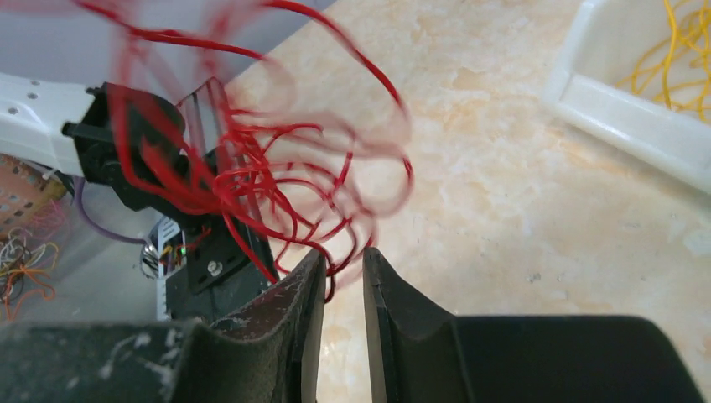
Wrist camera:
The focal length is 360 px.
(1) Given point (571, 326) and point (687, 206), return the one closer to the camera.
Solution: point (571, 326)
(2) Does point (686, 19) or point (409, 330) sit farther from the camera?
Solution: point (686, 19)
(3) Give an estimate of the distance between point (687, 206) and point (324, 97). Use cm. Number only.
Solution: 34.7
(4) Checking: how far is point (661, 376) from my camera right now? Use cm. Number only.
Solution: 3.1
(5) How far does the camera sit from point (324, 97)? Use cm. Number only.
Solution: 43.4
(6) Find the distance between point (33, 191) and the camera. Use cm. Number only.
Solution: 59.6
(7) What's the length of the vector from point (661, 376) to point (33, 191)? Use cm. Number only.
Solution: 79.8
(8) How far is point (571, 326) to point (409, 330)? Use cm. Number only.
Solution: 3.6
